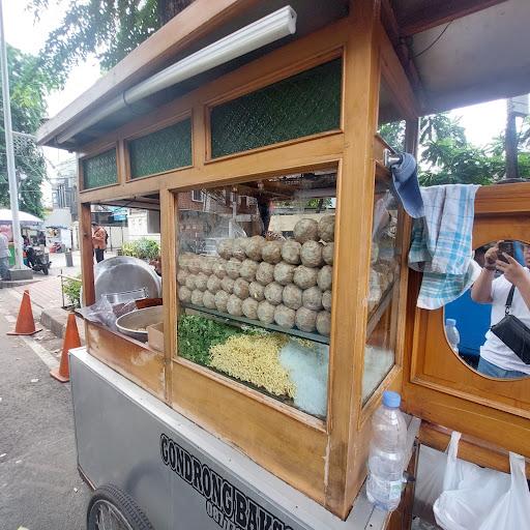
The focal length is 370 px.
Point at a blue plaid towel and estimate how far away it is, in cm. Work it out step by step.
Location: (444, 244)
Edge pixels: (438, 307), (450, 184)
Apparent size = √((450 - 438)² + (307 - 184)²) = 124 px
Actual size ≈ 34.4 cm
Depth = focal length · actual size / apparent size = 370 · 34.4 / 124 = 102.6 cm
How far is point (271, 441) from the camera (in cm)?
98.2
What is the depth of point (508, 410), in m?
1.019
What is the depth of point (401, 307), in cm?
118.3
